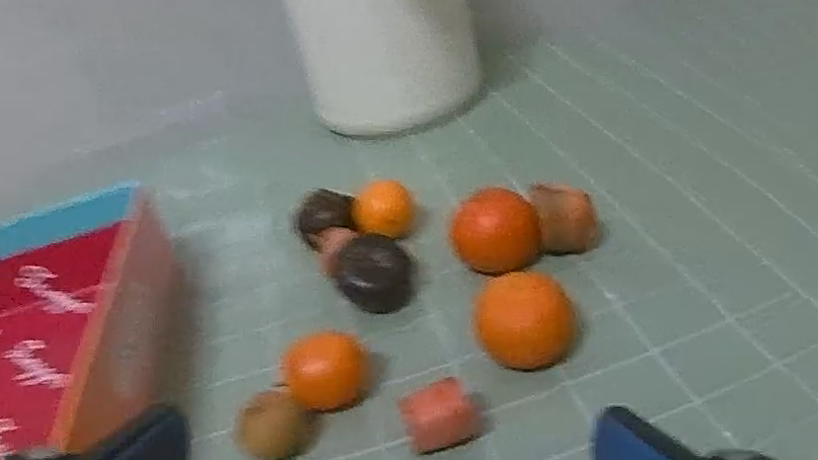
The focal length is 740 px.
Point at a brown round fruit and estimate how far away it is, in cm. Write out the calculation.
Location: (273, 425)
Edge pixels: (247, 404), (300, 451)
Span in the image = sqrt((300 - 247)^2 + (451 - 404)^2) = 71 px
Actual span: about 2.6 cm
Distance = focal length * actual span / span in the image = 740 * 2.6 / 71 = 27.1 cm
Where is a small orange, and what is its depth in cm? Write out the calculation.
Location: (324, 369)
Edge pixels: (281, 372), (370, 372)
Span in the image = 370 - 281 = 89 px
Actual span: about 3.4 cm
Distance = focal length * actual span / span in the image = 740 * 3.4 / 89 = 28.3 cm
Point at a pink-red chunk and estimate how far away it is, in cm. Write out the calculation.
Location: (439, 415)
Edge pixels: (405, 432), (472, 402)
Span in the image = sqrt((472 - 405)^2 + (432 - 402)^2) = 73 px
Actual span: about 2.5 cm
Distance = focal length * actual span / span in the image = 740 * 2.5 / 73 = 25.3 cm
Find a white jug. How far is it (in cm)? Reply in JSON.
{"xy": [372, 6], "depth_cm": 45.9}
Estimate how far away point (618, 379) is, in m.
0.26
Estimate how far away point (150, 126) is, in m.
0.62
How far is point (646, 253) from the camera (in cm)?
32.4
